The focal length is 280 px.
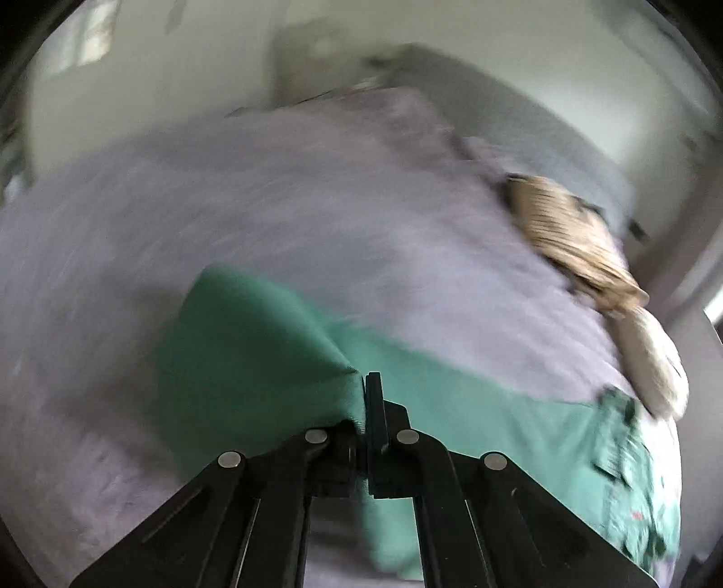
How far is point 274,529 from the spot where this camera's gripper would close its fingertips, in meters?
0.090

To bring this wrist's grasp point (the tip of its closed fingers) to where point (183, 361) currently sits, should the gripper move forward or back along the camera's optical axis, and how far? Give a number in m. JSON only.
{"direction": "forward", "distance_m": 0.033}

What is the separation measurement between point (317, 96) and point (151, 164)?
1562 mm

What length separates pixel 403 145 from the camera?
816 mm

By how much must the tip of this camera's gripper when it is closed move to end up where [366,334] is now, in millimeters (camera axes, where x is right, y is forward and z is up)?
(6, 120, 10)

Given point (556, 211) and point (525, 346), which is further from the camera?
point (556, 211)

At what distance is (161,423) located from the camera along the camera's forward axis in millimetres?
141

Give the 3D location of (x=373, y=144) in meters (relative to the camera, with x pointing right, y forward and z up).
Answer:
(0.035, 0.691, 0.455)

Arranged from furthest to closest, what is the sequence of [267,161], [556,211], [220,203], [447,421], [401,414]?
1. [556,211]
2. [267,161]
3. [220,203]
4. [447,421]
5. [401,414]

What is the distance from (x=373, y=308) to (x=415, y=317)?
5.2 cm

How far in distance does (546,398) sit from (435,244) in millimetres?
286

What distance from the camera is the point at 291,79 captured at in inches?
52.25

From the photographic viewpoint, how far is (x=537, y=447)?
8.90 inches

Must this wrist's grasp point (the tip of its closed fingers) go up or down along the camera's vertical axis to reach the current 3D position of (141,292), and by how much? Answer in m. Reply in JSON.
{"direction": "up", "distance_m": 0.048}

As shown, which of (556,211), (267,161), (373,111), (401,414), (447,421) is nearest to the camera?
(401,414)

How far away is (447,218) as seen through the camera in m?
0.521

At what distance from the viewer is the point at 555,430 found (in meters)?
0.246

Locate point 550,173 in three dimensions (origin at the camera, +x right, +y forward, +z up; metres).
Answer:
(1.008, 1.102, 0.711)

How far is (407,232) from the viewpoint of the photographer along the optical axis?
42.0 centimetres

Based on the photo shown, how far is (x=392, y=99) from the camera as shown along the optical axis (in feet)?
3.566

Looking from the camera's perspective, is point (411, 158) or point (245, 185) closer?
point (245, 185)

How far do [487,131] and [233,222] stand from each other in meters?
1.436

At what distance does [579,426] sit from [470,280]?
0.273 m

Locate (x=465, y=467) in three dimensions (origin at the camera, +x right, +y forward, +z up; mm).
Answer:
(31, 68, -47)

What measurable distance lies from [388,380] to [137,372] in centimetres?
20.0

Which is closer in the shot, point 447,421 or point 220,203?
point 447,421

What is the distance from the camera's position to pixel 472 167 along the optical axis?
933 millimetres
